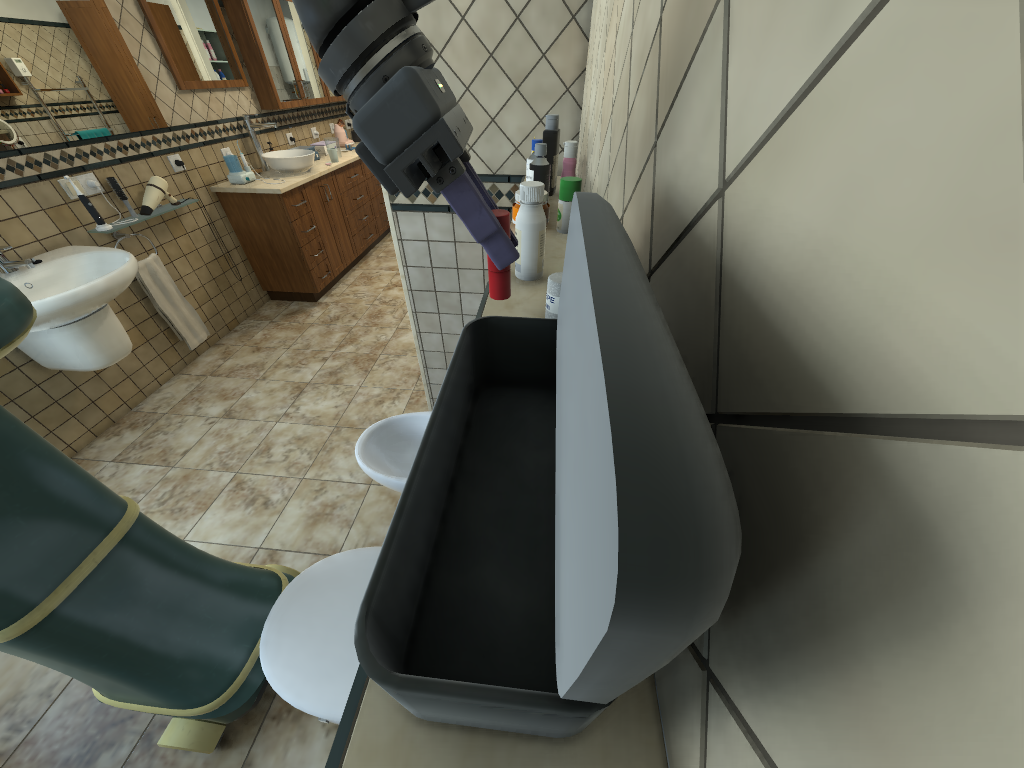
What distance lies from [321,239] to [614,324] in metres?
3.383

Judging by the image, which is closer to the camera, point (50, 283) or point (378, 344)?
point (50, 283)

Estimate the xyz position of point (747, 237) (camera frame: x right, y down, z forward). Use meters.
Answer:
(0.090, -0.056, 0.137)

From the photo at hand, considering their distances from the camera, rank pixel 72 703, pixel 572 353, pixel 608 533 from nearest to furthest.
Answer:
pixel 608 533
pixel 572 353
pixel 72 703

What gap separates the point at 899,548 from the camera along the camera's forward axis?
0.074 meters

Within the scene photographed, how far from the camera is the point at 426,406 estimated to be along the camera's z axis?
2.064 metres

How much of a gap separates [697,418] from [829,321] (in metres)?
0.046

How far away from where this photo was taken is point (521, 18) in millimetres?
937

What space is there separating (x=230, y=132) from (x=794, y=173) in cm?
362.9

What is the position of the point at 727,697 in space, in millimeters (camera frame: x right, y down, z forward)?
(80, 116, 133)

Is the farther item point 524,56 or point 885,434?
point 524,56

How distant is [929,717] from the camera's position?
6.7 centimetres

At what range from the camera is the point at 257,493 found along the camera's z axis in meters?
1.638

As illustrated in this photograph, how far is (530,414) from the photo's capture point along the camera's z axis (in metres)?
0.349

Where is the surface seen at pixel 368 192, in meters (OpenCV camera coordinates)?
(-1.426, -1.903, 3.580)

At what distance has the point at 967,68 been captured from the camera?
0.067 meters

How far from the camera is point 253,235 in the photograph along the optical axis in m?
2.625

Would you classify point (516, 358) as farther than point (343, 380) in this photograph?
No

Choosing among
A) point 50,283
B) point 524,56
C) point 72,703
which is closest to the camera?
point 524,56

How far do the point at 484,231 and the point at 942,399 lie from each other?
10.09 inches

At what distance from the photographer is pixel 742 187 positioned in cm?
14.3

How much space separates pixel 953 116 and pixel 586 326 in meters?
0.090

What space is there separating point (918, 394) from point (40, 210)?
9.204 ft
